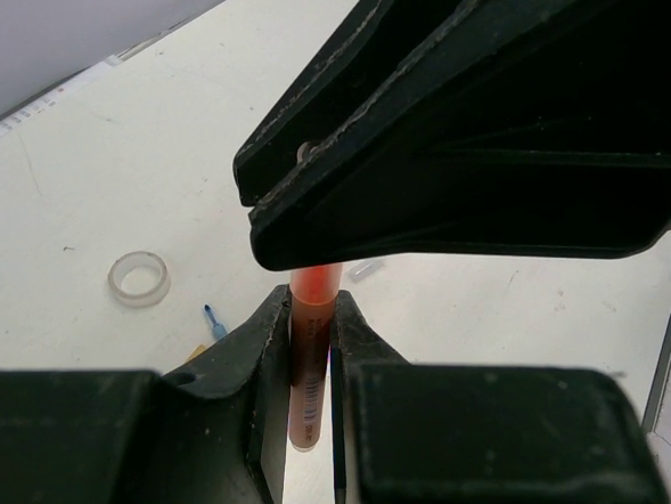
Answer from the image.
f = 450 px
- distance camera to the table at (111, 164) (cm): 48.1
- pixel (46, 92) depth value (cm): 54.1
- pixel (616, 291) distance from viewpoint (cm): 47.3
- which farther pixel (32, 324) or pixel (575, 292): pixel (575, 292)
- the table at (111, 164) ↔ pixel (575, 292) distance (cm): 51.4
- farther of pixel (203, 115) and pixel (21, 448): pixel (203, 115)
